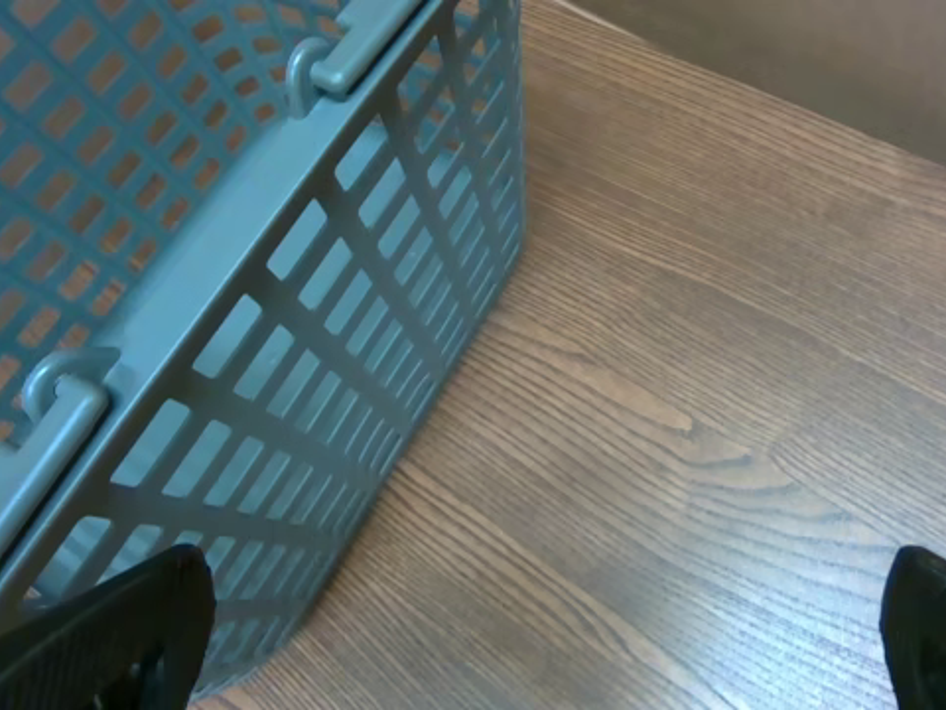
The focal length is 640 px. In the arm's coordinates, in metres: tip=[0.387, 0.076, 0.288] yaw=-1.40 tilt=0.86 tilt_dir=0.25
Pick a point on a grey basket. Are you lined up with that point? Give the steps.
Grey basket: pixel (269, 237)
Where the gripper would land if lowered vertically: (579, 618)
Error right in the picture ≈ -0.070 m
Error up in the picture ≈ 0.084 m
Picture right, in the arm's axes = (cos(yaw), sin(yaw)) = (cos(-1.40), sin(-1.40)) = (0.170, -0.985)
Picture up, in the arm's axes = (-sin(yaw), cos(yaw)) = (0.985, 0.170)
Move = error right × picture right + error up × picture up = -0.070 × (0.170, -0.985) + 0.084 × (0.985, 0.170) = (0.071, 0.083) m
Target = tip + move = (0.387, 0.076) + (0.071, 0.083) = (0.458, 0.159) m
Distance to move = √(0.071² + 0.083²) = 0.109 m
Lined up (within 0.02 m)? 0.109 ≥ 0.02, so no
